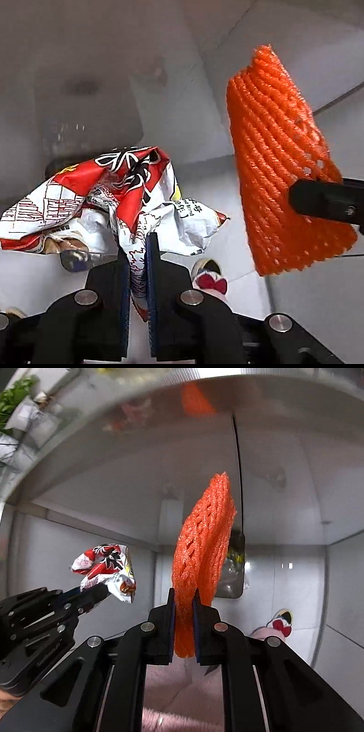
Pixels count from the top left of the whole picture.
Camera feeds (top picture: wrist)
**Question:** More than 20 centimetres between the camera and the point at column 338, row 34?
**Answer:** Yes.

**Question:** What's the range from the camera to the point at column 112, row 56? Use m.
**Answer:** Measured from the camera, the point at column 112, row 56 is 0.22 metres away.

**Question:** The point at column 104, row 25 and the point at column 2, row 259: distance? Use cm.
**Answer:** As the crow flies, the point at column 104, row 25 to the point at column 2, row 259 is 76 centimetres.

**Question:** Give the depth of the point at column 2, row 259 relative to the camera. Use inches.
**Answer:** Measured from the camera, the point at column 2, row 259 is 27 inches away.

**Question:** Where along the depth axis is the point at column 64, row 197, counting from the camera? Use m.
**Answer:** Measured from the camera, the point at column 64, row 197 is 0.11 metres away.

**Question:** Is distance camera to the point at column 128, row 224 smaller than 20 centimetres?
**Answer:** Yes.

